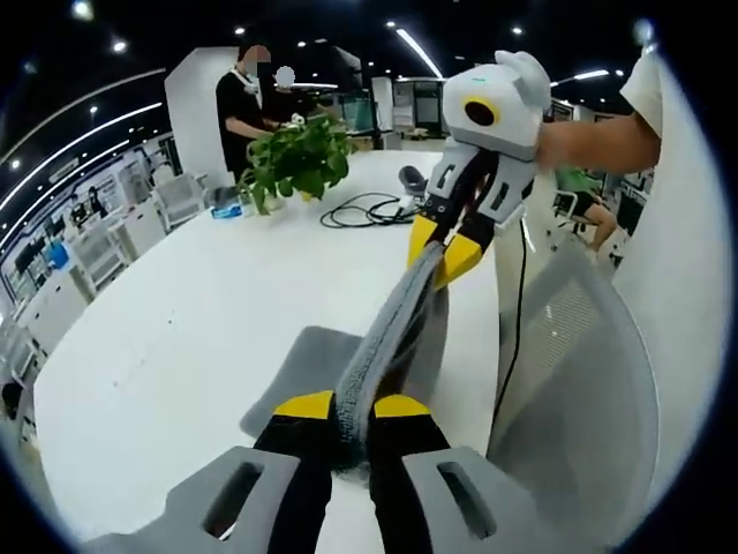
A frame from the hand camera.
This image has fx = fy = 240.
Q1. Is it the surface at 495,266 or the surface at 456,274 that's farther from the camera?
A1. The surface at 495,266

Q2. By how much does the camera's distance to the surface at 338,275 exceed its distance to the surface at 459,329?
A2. ~12.9 centimetres

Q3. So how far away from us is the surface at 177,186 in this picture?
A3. ~194.0 centimetres

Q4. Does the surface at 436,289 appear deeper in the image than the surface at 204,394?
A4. No

